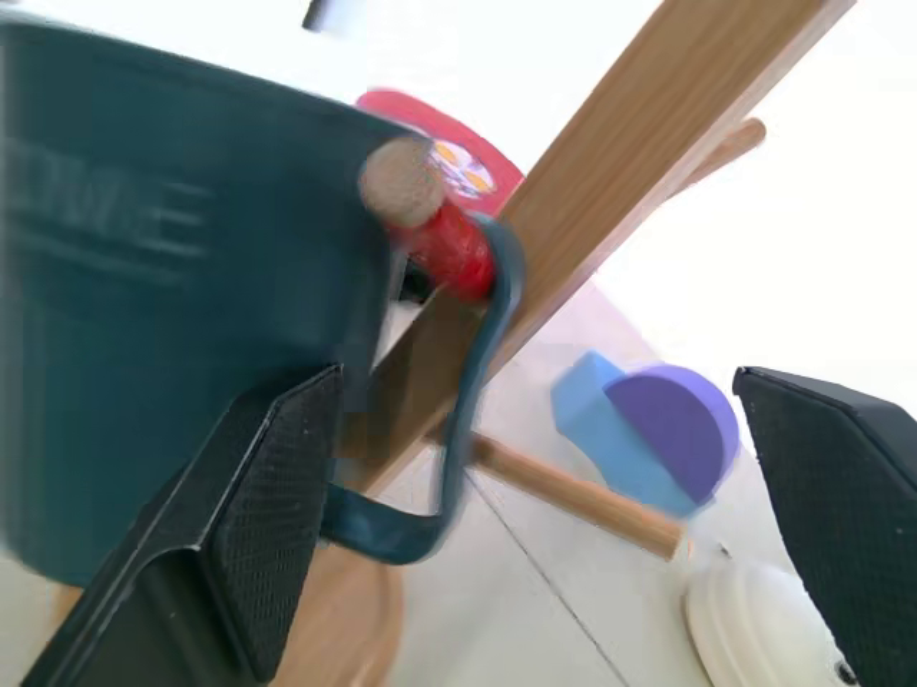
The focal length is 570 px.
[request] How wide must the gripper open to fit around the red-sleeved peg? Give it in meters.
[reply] 0.011
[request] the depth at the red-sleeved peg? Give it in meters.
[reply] 0.087
